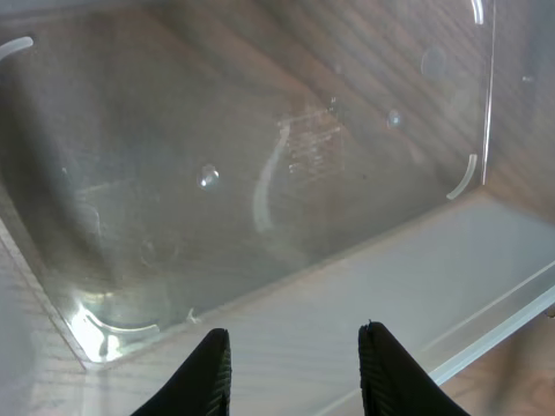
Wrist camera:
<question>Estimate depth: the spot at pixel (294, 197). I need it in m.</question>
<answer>0.220 meters from the camera.</answer>
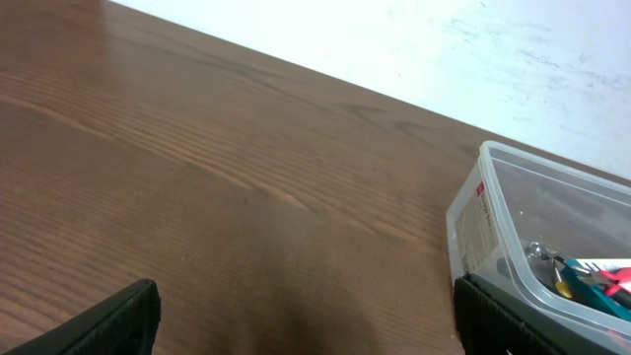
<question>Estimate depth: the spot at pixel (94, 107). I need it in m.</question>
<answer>0.370 meters from the camera.</answer>
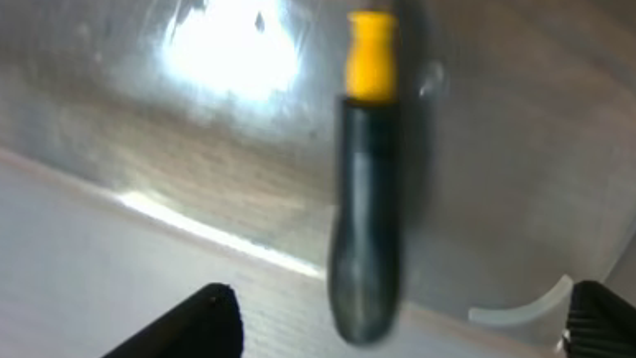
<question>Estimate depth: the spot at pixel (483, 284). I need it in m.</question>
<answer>0.189 meters from the camera.</answer>
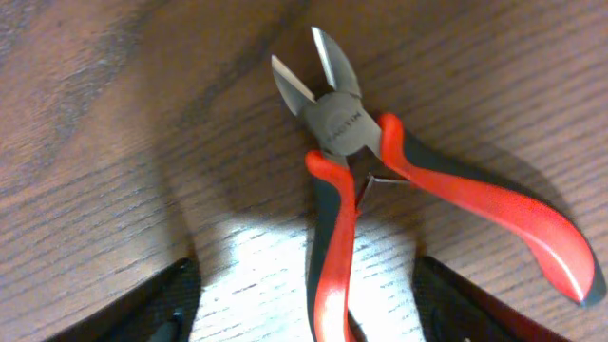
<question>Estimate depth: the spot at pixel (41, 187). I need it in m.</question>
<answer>0.088 meters from the camera.</answer>
